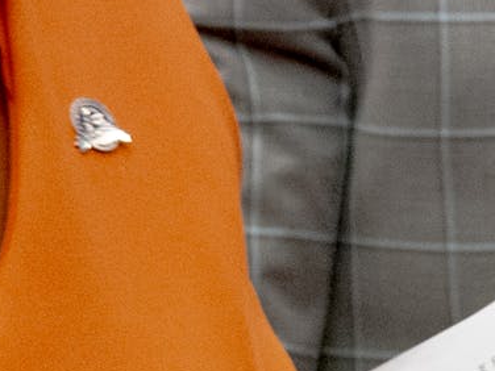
**Question:** How far from the camera would you say the silver lapel pin located at (95, 126) is?
a) 34.9 inches b) 23.3 inches c) 52.2 inches d) 15.6 inches
**Answer:** a) 34.9 inches

**Question:** Is it pixel (249, 67) or pixel (70, 329) that's farther from the camera?
a) pixel (70, 329) b) pixel (249, 67)
**Answer:** b) pixel (249, 67)

**Question:** Work out whether pixel (181, 311) or pixel (414, 366) is the more distant one.
a) pixel (414, 366) b) pixel (181, 311)
**Answer:** a) pixel (414, 366)

**Question:** Estimate, in the real 3D scene, the distance from the silver lapel pin located at (95, 126) to pixel (70, 329).
a) 28.4 inches b) 7.1 inches c) 3.5 inches d) 14.2 inches
**Answer:** c) 3.5 inches

